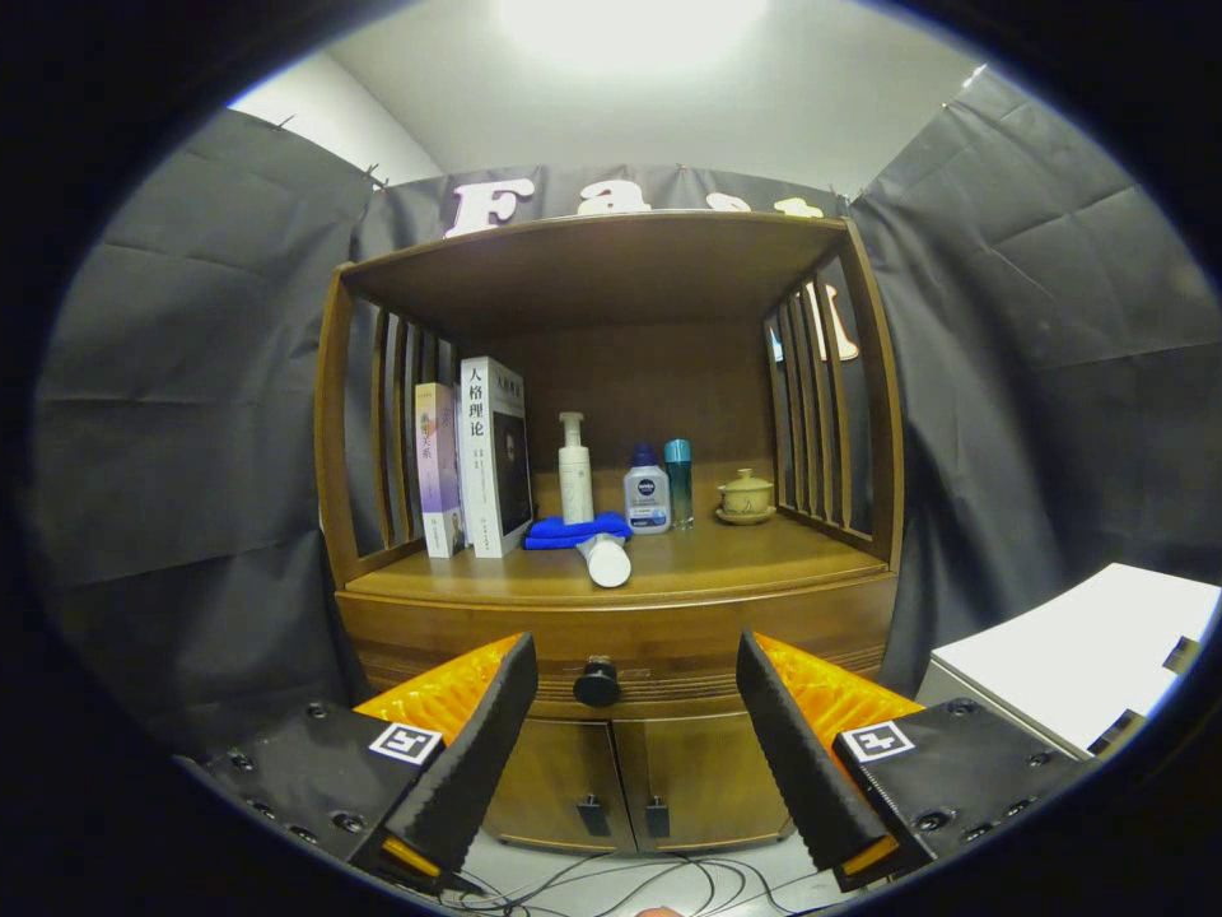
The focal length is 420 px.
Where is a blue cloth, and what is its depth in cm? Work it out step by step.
Position in the image: (551, 536)
Endpoints: (528, 535), (628, 526)
Span in pixels = √((628 − 528)² + (535 − 526)²) = 100 px
Physical span ≈ 12.9 cm
Distance from the camera = focal length × physical span ÷ span in pixels = 420 × 12.9 ÷ 100 = 54.2 cm
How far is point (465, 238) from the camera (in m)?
0.332
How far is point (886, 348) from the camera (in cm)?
31.5
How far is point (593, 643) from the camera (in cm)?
32.1
